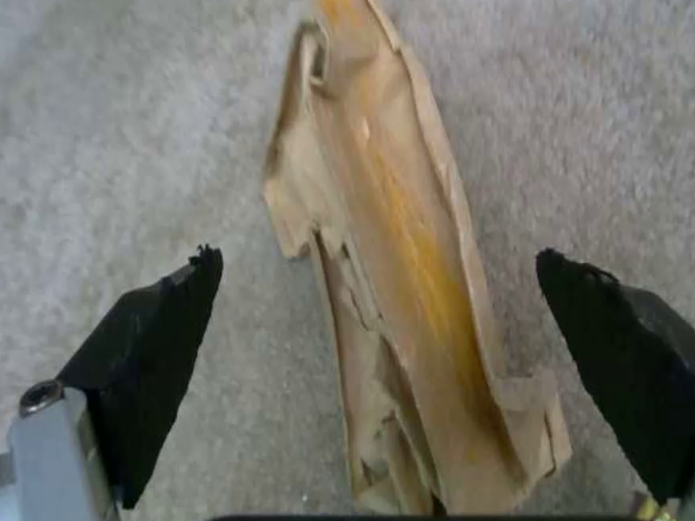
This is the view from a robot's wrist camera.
Taking 7 cm as the threshold, is pixel <376, 69> beyond it from the camera?
Yes.
Can you tell me which is farther away, pixel <261, 162> or pixel <668, 486>?
Pixel <261, 162>.
Estimate the distance between the camera and pixel <539, 211>.
17 cm.
Can you tell how far pixel <216, 394> is from the camera?
18 cm.
How far away from the viewer does pixel <343, 176> sit?
14 cm.
How far does pixel <134, 447> lie from the point of view of this shot?
8 cm.
From pixel <261, 162>, how far is pixel <376, 69>?
7 cm.
